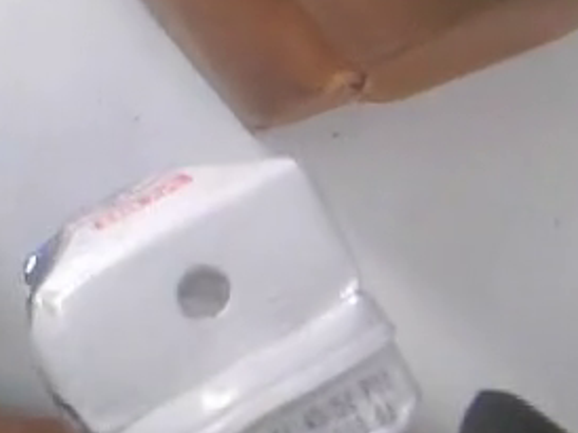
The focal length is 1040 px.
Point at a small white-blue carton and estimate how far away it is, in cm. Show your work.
Location: (205, 349)
Endpoints: (76, 424), (355, 270)
Span in the image = √((355 − 76)² + (424 − 270)²) = 319 px
Real span ≈ 4.4 cm
Distance = focal length × real span ÷ span in the image = 1040 × 4.4 ÷ 319 = 14.3 cm
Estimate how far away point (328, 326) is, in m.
0.144
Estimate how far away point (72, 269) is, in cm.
14.1
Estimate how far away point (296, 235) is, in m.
0.143
